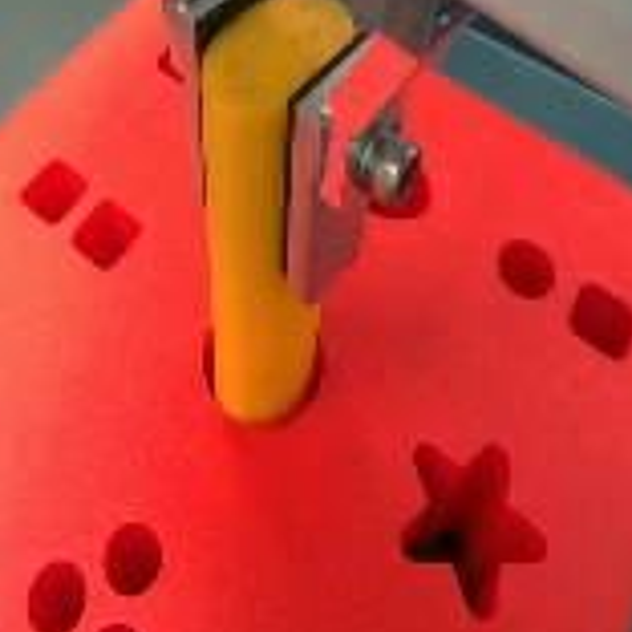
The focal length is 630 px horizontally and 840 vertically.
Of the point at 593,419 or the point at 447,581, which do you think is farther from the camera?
the point at 593,419

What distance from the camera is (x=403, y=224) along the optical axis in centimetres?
21.4

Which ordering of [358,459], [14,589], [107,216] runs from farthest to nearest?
[107,216] → [358,459] → [14,589]

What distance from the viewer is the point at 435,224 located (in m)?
0.215

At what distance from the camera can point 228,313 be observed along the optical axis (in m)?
0.158

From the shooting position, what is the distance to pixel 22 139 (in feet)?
0.710

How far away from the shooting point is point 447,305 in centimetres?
20.1

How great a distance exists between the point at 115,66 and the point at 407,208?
117mm

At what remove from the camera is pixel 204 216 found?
208 millimetres

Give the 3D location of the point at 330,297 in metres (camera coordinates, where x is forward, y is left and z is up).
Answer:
(0.198, -0.004, 0.004)

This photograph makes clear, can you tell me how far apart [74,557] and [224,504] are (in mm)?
40

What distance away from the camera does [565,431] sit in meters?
0.186

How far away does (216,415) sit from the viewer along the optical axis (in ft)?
0.581

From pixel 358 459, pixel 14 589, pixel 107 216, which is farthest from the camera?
pixel 107 216

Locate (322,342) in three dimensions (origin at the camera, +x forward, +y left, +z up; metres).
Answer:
(0.191, -0.001, -0.006)

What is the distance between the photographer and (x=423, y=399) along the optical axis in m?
0.186

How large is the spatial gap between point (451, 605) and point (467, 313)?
68mm

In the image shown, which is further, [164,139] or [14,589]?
[164,139]

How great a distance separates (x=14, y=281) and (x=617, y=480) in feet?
0.597

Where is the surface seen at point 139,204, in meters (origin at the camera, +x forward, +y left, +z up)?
(0.208, 0.059, 0.028)

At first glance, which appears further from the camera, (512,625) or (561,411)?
(561,411)

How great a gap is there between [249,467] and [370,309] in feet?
0.178
